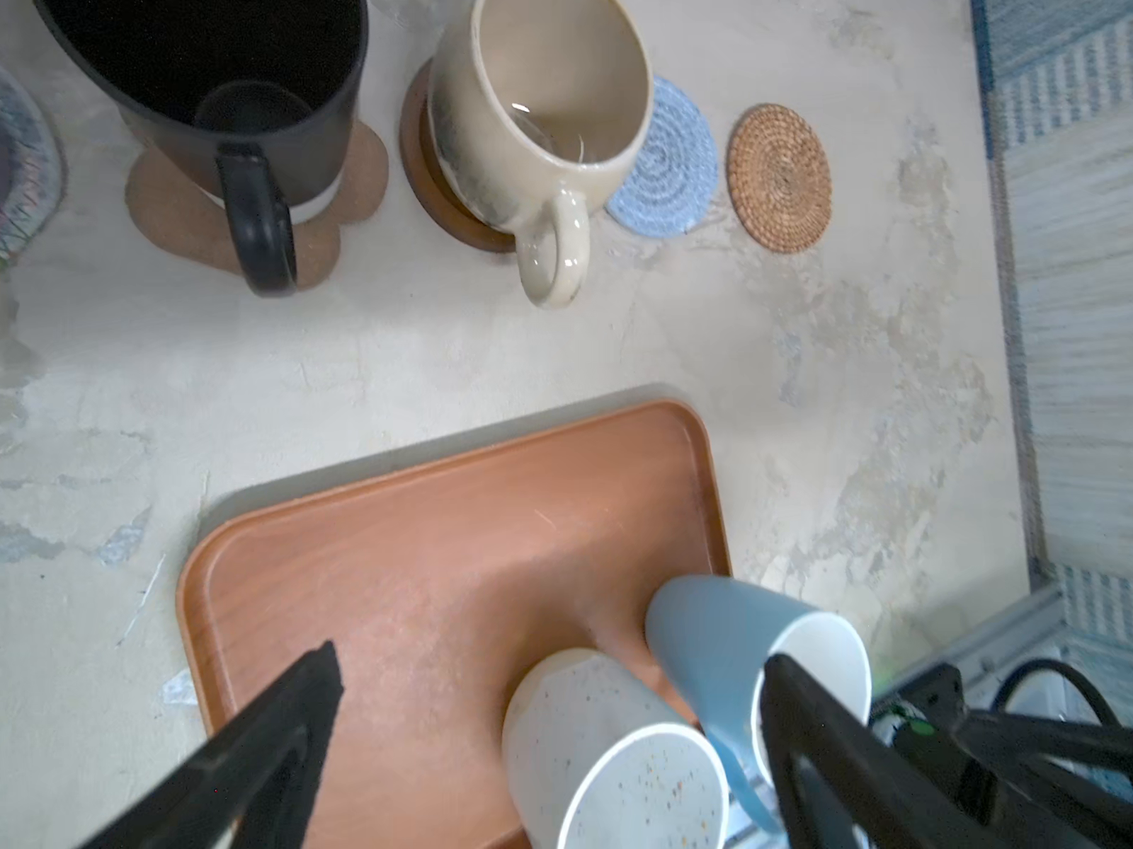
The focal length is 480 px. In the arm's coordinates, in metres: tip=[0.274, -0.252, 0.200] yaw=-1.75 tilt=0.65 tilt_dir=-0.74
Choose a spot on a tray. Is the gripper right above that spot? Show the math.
Tray: pixel (468, 564)
Where the gripper would land: (416, 534)
Error right in the picture: about 0.030 m
Error up in the picture: about -0.018 m
Picture right, in the arm's axes = (cos(yaw), sin(yaw)) = (cos(-1.75), sin(-1.75)) = (-0.178, -0.984)
Picture up, in the arm's axes = (-sin(yaw), cos(yaw)) = (0.984, -0.178)
Move = error right * picture right + error up * picture up = 0.030 * (-0.178, -0.984) + (-0.018) * (0.984, -0.178) = (-0.023, -0.026) m
New position = tip + move = (0.274, -0.252) + (-0.023, -0.026) = (0.251, -0.278) m
Distance to move = sqrt((-0.023)^2 + (-0.026)^2) = 0.035 m
Lined up (within 0.02 m)? 0.035 >= 0.02, so no
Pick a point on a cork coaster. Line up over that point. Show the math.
Cork coaster: pixel (775, 160)
Where the gripper would land: (416, 534)
Error right in the picture: about 0.264 m
Error up in the picture: about 0.251 m
Picture right, in the arm's axes = (cos(yaw), sin(yaw)) = (cos(-1.75), sin(-1.75)) = (-0.178, -0.984)
Picture up, in the arm's axes = (-sin(yaw), cos(yaw)) = (0.984, -0.178)
Move = error right * picture right + error up * picture up = 0.264 * (-0.178, -0.984) + 0.251 * (0.984, -0.178) = (0.200, -0.304) m
New position = tip + move = (0.274, -0.252) + (0.200, -0.304) = (0.474, -0.556) m
Distance to move = sqrt(0.200^2 + (-0.304)^2) = 0.364 m
Lined up already (within 0.02 m)? 0.364 >= 0.02, so no
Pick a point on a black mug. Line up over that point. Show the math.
Black mug: pixel (236, 78)
Where the gripper would land: (416, 534)
Error right in the picture: about -0.089 m
Error up in the picture: about 0.209 m
Picture right, in the arm's axes = (cos(yaw), sin(yaw)) = (cos(-1.75), sin(-1.75)) = (-0.178, -0.984)
Picture up, in the arm's axes = (-sin(yaw), cos(yaw)) = (0.984, -0.178)
Move = error right * picture right + error up * picture up = -0.089 * (-0.178, -0.984) + 0.209 * (0.984, -0.178) = (0.221, 0.050) m
New position = tip + move = (0.274, -0.252) + (0.221, 0.050) = (0.495, -0.202) m
Distance to move = sqrt(0.221^2 + 0.050^2) = 0.227 m
Lined up already (within 0.02 m)? 0.227 >= 0.02, so no
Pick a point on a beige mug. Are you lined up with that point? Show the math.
Beige mug: pixel (505, 128)
Where the gripper would land: (416, 534)
Error right in the picture: about 0.019 m
Error up in the picture: about 0.164 m
Picture right, in the arm's axes = (cos(yaw), sin(yaw)) = (cos(-1.75), sin(-1.75)) = (-0.178, -0.984)
Picture up, in the arm's axes = (-sin(yaw), cos(yaw)) = (0.984, -0.178)
Move = error right * picture right + error up * picture up = 0.019 * (-0.178, -0.984) + 0.164 * (0.984, -0.178) = (0.158, -0.048) m
New position = tip + move = (0.274, -0.252) + (0.158, -0.048) = (0.432, -0.300) m
Distance to move = sqrt(0.158^2 + (-0.048)^2) = 0.165 m
Lined up (within 0.02 m)? 0.165 >= 0.02, so no
